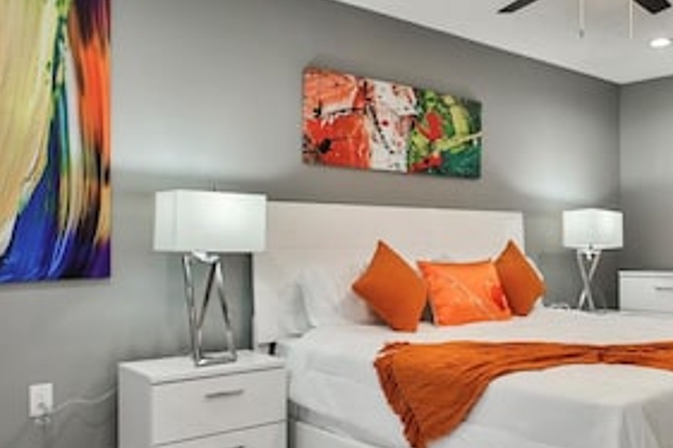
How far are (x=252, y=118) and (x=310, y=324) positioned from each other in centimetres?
112

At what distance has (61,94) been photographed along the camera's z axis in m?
3.40

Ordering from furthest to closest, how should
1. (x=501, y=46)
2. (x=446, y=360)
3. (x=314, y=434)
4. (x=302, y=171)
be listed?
(x=501, y=46) > (x=302, y=171) > (x=314, y=434) > (x=446, y=360)

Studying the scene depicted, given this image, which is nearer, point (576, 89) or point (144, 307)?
point (144, 307)

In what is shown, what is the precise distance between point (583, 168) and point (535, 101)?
77 cm

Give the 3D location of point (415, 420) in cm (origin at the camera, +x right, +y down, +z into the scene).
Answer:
(30, 73, 262)

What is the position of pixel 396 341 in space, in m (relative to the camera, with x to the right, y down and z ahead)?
(0.28, 0.53, 3.21)

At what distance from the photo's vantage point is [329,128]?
4154 mm

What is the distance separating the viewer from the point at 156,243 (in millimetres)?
3368

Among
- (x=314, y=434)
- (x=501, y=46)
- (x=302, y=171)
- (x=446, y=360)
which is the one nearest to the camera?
(x=446, y=360)

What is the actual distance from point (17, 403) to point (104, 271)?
2.06 ft

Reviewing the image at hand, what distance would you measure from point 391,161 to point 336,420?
179 centimetres

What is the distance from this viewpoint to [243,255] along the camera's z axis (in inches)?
152

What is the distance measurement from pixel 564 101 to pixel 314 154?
2.35 m

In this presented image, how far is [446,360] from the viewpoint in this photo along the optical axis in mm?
2633

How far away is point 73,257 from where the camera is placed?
3.40 m

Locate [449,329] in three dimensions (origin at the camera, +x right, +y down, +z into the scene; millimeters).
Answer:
(596, 553, 3667)

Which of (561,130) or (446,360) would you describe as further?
(561,130)

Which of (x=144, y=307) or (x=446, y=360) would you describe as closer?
(x=446, y=360)

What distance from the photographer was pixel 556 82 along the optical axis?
17.5 ft

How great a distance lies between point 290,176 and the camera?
4052mm

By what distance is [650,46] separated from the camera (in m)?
4.65

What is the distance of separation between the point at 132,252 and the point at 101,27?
102 cm
